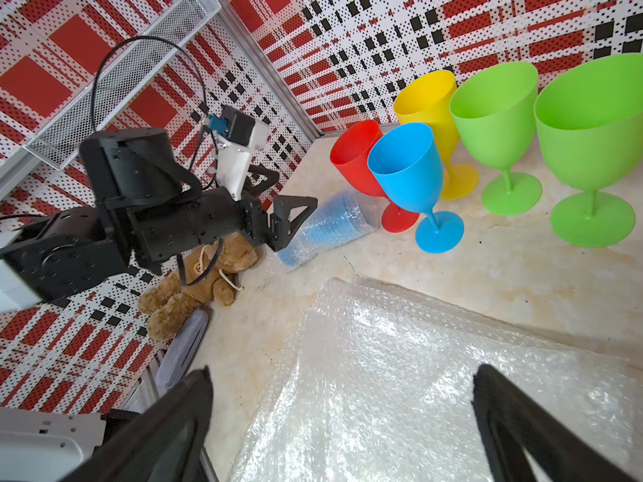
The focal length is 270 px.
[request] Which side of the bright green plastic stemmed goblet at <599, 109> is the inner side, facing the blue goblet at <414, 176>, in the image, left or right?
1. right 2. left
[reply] 2
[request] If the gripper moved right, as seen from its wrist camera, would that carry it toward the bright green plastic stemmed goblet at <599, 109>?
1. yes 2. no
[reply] 1
